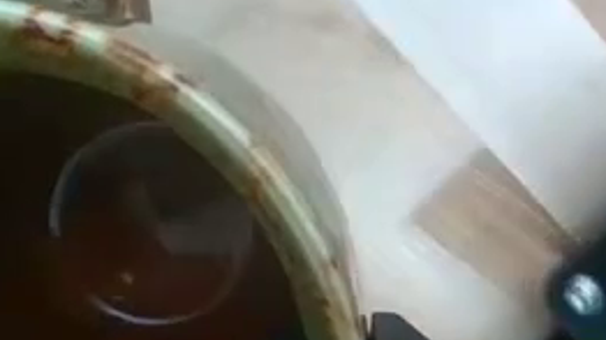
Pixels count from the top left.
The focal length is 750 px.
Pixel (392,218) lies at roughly 0.23 meters from the camera.
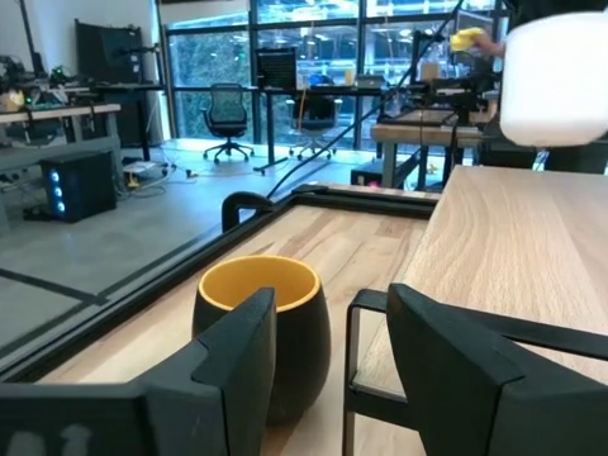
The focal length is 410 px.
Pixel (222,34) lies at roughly 5.16 meters from the camera.
